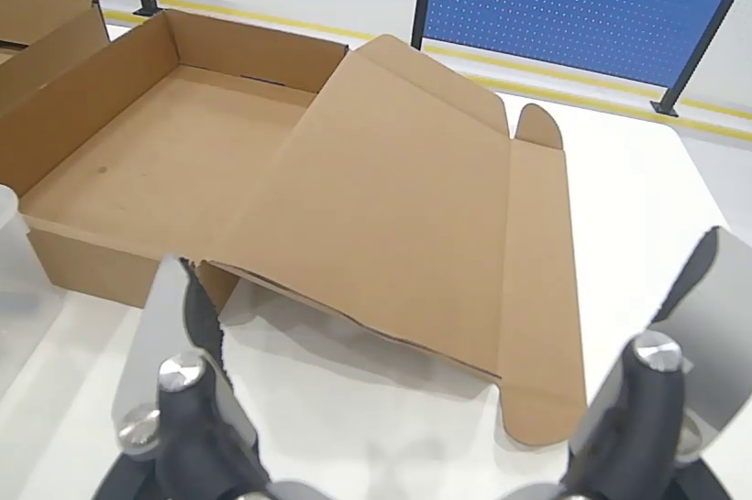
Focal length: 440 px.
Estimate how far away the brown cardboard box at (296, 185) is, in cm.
36.8
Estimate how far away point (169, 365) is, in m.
0.081
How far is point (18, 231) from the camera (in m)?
0.234
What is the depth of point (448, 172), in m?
0.410
